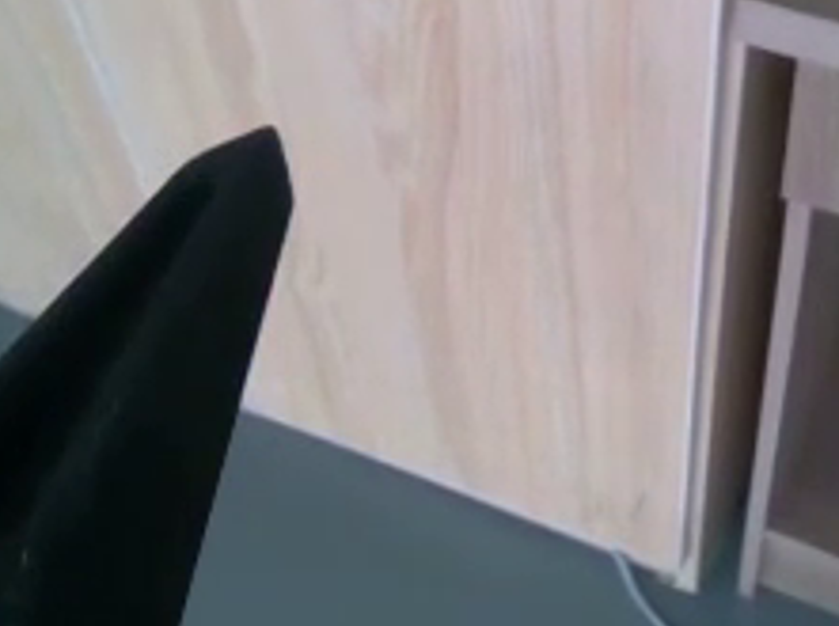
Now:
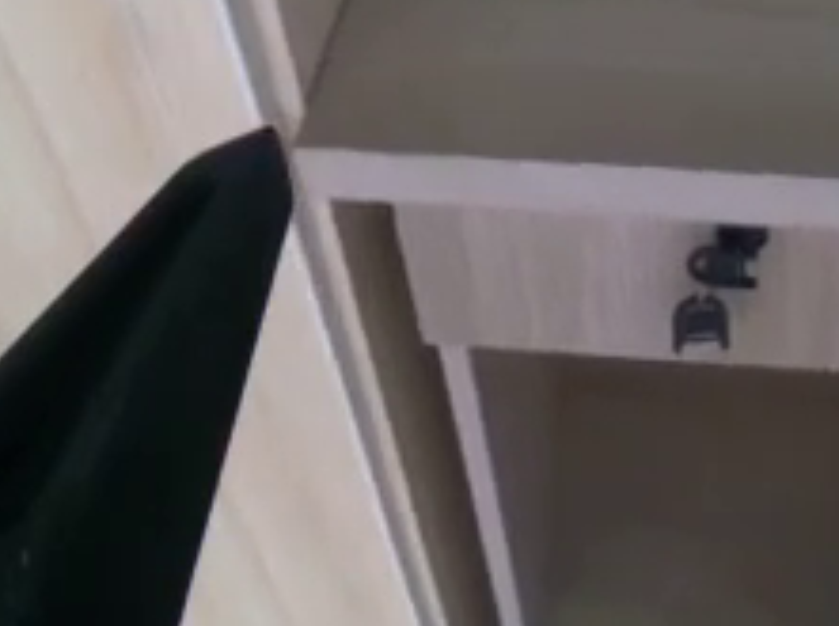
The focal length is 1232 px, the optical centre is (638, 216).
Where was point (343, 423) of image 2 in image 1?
[691, 249]
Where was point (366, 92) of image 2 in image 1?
out of view
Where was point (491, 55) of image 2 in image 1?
out of view
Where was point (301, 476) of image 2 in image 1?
[639, 290]
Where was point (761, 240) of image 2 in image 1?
out of view
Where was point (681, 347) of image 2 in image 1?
out of view
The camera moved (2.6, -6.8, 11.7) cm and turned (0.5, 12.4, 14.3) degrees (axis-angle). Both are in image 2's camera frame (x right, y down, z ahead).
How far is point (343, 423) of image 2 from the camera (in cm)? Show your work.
In image 1: (691, 249)
Lens distortion: small
Without the rotation = (691, 249) rotated by (-0.5, -12.4, -14.3) degrees = (433, 279)
Disparity in y = 279 - 423 = -144 px
Pixels from centre = 279 - 216 = 63 px
Depth = (focal length * move down - pixels from centre * move ahead) / disparity = (1232 * (-6.8) - 63 * 11.7) / (-144) = (-8377.6 - 737.1) / (-144) = -9114.7 / (-144) = 63.3 cm
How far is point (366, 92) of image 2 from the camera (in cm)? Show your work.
In image 1: out of view, so can't triangulate
Depth by eye ≈ 48.9 cm
